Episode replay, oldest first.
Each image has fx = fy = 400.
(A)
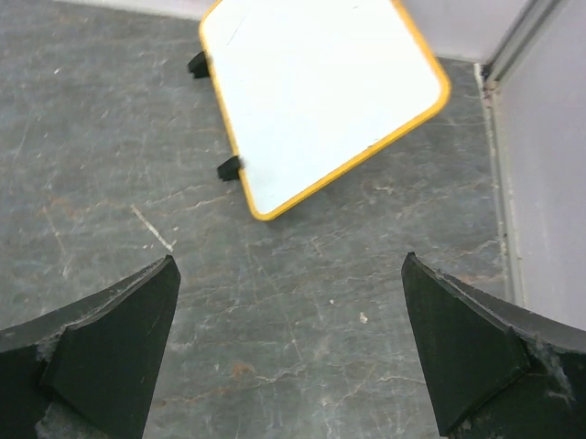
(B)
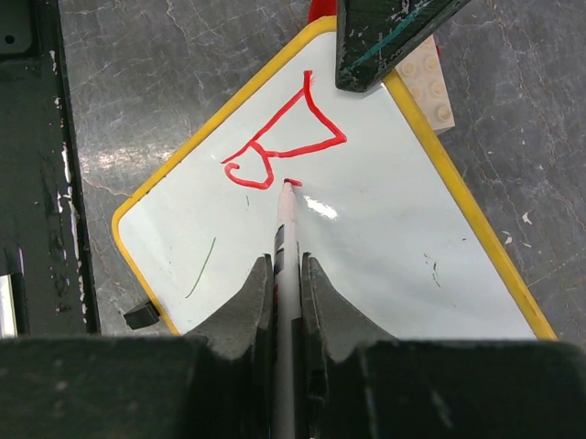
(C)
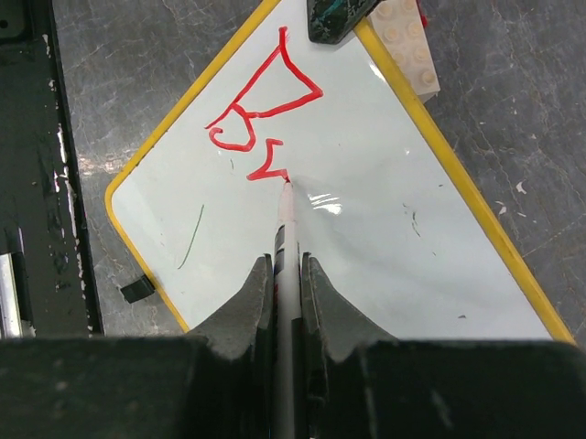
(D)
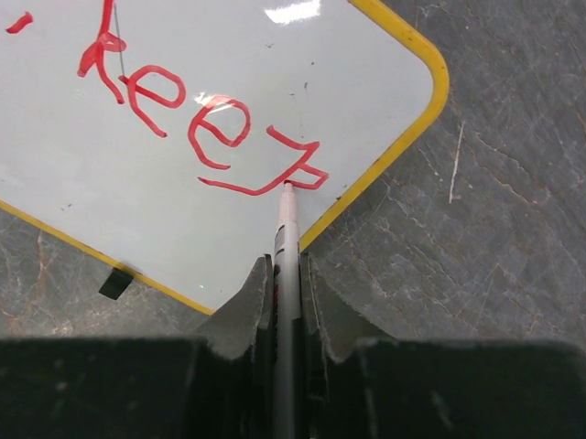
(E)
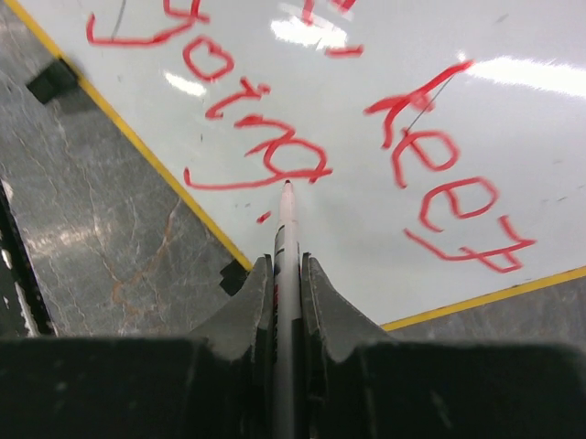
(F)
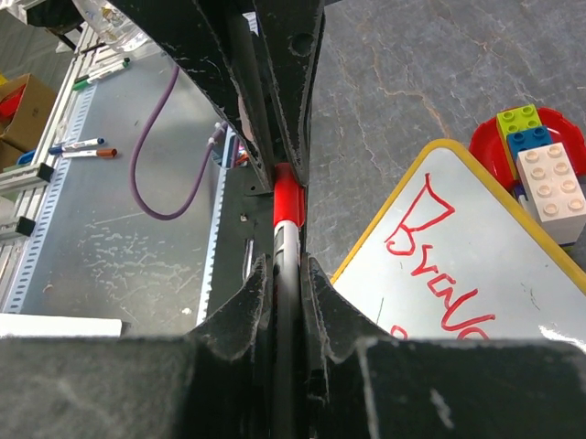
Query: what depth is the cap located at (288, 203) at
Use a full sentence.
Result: The range from the camera to the cap located at (288, 203) is 171 mm.
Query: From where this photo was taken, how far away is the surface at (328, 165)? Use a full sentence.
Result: The surface at (328, 165) is at a depth of 485 mm.
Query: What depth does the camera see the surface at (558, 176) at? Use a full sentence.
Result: The surface at (558, 176) has a depth from the camera of 298 mm.
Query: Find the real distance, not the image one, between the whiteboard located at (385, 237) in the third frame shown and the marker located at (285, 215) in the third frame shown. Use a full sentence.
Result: The distance of the whiteboard located at (385, 237) in the third frame shown from the marker located at (285, 215) in the third frame shown is about 49 mm.
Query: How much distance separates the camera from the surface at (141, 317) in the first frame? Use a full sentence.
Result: Relative to the camera, the surface at (141, 317) in the first frame sits at a depth of 114 mm.
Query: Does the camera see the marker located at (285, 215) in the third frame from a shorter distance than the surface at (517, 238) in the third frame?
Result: yes
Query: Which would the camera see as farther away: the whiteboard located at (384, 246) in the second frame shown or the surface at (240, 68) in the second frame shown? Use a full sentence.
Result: Comparing the whiteboard located at (384, 246) in the second frame shown with the surface at (240, 68) in the second frame shown, the object at greater depth is the surface at (240, 68) in the second frame shown.
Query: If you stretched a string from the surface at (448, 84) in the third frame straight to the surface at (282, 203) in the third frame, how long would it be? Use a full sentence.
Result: A string stretched from the surface at (448, 84) in the third frame to the surface at (282, 203) in the third frame would measure 231 mm.
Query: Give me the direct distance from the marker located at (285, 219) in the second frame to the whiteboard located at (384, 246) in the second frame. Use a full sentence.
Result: distance from the marker located at (285, 219) in the second frame to the whiteboard located at (384, 246) in the second frame is roughly 48 mm
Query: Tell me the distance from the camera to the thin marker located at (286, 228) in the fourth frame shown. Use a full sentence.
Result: The thin marker located at (286, 228) in the fourth frame shown appears at a camera distance of 161 mm.
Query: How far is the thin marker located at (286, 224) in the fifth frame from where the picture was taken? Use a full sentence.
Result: The distance from the camera to the thin marker located at (286, 224) in the fifth frame is 164 mm.
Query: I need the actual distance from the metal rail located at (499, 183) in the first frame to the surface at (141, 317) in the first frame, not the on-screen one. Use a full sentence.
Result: Between the metal rail located at (499, 183) in the first frame and the surface at (141, 317) in the first frame, the distance is 462 mm.
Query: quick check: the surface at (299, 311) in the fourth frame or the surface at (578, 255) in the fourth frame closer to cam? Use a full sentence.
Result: Weighing the surface at (299, 311) in the fourth frame against the surface at (578, 255) in the fourth frame for camera distance, the nearer is the surface at (299, 311) in the fourth frame.
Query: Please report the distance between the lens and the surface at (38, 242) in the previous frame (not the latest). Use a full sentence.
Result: The distance from the camera to the surface at (38, 242) in the previous frame (not the latest) is 235 mm.
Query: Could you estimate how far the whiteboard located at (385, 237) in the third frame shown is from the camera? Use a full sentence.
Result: The whiteboard located at (385, 237) in the third frame shown sits 182 mm from the camera.
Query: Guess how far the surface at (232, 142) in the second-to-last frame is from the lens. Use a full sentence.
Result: The surface at (232, 142) in the second-to-last frame lies at roughly 205 mm from the camera.
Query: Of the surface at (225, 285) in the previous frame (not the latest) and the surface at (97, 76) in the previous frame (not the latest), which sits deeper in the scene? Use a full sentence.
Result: Seen from the camera, of the surface at (225, 285) in the previous frame (not the latest) and the surface at (97, 76) in the previous frame (not the latest) the further one is the surface at (225, 285) in the previous frame (not the latest).
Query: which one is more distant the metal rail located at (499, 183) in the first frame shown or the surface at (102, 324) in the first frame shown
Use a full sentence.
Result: Of the pair the metal rail located at (499, 183) in the first frame shown and the surface at (102, 324) in the first frame shown, the one farther out is the metal rail located at (499, 183) in the first frame shown.
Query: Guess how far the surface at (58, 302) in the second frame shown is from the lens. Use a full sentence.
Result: The distance between the lens and the surface at (58, 302) in the second frame shown is 286 mm.
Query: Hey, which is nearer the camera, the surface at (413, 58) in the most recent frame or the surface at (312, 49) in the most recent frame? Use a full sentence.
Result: For the surface at (413, 58) in the most recent frame versus the surface at (312, 49) in the most recent frame, closer to the camera is the surface at (312, 49) in the most recent frame.
